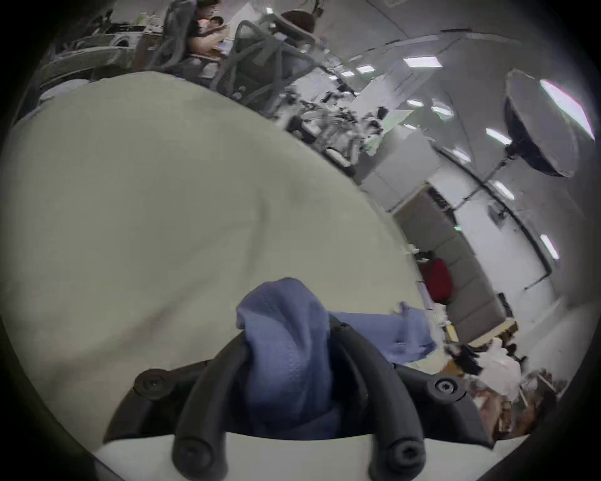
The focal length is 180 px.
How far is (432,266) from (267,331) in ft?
3.458

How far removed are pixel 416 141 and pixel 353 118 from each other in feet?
4.148

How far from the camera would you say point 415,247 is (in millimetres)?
1025

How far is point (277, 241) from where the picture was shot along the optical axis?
0.283m

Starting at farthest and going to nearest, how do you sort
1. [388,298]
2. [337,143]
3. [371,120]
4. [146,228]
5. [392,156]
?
[337,143], [392,156], [371,120], [388,298], [146,228]

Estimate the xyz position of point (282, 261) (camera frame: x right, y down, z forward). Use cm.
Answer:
(-2.8, 3.1, 26.3)

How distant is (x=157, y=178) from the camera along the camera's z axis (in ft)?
0.637

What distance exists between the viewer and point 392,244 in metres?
0.795

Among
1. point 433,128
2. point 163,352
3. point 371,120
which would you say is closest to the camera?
point 163,352

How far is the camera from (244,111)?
2.207 feet

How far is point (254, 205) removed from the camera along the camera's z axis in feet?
0.984

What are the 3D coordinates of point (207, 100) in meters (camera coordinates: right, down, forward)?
(-0.381, -0.575, 0.511)

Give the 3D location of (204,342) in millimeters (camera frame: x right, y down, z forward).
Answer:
(-89, 93, 132)

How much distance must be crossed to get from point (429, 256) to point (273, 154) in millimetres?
946

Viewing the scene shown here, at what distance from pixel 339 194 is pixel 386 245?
29.0 centimetres

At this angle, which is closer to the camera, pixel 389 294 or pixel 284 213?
pixel 284 213

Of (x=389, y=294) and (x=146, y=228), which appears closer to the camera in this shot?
(x=146, y=228)

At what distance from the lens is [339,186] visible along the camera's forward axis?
0.769 metres

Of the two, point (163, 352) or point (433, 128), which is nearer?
point (163, 352)

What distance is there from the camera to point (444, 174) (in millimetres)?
5415

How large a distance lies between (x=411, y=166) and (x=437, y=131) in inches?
201.48

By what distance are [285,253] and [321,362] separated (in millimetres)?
210

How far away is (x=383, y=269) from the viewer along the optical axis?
1.698ft
